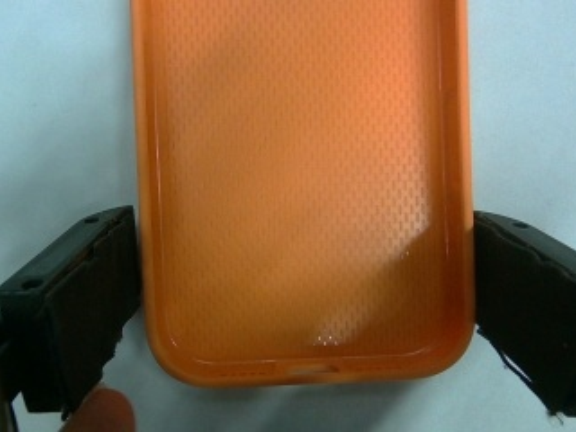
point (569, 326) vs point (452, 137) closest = Point (569, 326)
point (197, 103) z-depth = 8.8 centimetres
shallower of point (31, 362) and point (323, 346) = Point (31, 362)
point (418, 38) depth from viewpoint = 9.0 centimetres
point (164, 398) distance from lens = 9.7 centimetres
